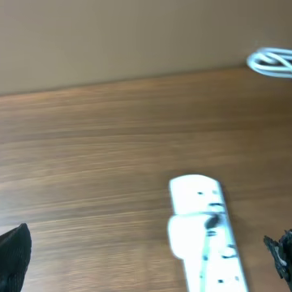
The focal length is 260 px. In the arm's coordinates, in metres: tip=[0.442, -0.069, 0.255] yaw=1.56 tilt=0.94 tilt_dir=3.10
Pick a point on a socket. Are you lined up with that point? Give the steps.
Socket: pixel (207, 238)
Spot straight below the gripper: (148, 278)
Error right in the image ≈ 0.066 m
Error up in the image ≈ 0.038 m
Image right, in the arm's axes = (cos(yaw), sin(yaw)) = (cos(1.56), sin(1.56)) = (0.011, 1.000)
Image up, in the arm's axes = (-sin(yaw), cos(yaw)) = (-1.000, 0.011)
Move = error right × image right + error up × image up = 0.066 × (0.011, 1.000) + 0.038 × (-1.000, 0.011) = (-0.037, 0.066) m
Target = tip + move = (0.442, -0.069) + (-0.037, 0.066) = (0.405, -0.003) m
Length of the move = √((-0.037)² + 0.066²) = 0.076 m
Lined up (within 0.02 m)? 0.076 ≥ 0.02, so no
